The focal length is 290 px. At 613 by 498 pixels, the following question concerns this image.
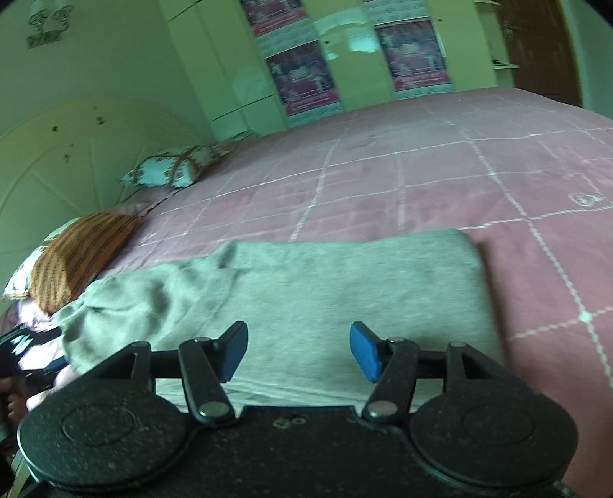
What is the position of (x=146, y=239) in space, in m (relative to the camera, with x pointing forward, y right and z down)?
(0.676, -0.407, -0.057)

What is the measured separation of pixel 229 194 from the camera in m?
0.674

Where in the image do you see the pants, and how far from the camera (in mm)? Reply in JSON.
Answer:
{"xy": [344, 284], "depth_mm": 262}

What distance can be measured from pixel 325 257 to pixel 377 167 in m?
0.276

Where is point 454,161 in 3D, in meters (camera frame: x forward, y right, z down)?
(0.410, 0.257, -0.169)

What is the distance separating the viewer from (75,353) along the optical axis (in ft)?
1.024

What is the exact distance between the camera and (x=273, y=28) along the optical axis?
140.9 centimetres

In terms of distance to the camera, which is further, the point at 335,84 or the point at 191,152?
the point at 335,84

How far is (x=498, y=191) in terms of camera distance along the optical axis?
299mm

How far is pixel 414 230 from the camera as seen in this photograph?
30.6cm

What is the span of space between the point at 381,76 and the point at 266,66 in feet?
2.505

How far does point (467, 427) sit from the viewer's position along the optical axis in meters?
0.046

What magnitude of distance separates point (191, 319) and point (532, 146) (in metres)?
0.609

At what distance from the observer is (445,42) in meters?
1.225

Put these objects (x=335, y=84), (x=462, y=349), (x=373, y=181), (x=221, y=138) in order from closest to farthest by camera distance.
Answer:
(x=462, y=349)
(x=373, y=181)
(x=335, y=84)
(x=221, y=138)

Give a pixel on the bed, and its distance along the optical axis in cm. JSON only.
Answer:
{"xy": [421, 176], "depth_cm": 40.7}

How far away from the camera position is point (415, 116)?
74.0 centimetres

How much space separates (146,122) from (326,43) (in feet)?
3.957

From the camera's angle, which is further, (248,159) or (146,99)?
(146,99)
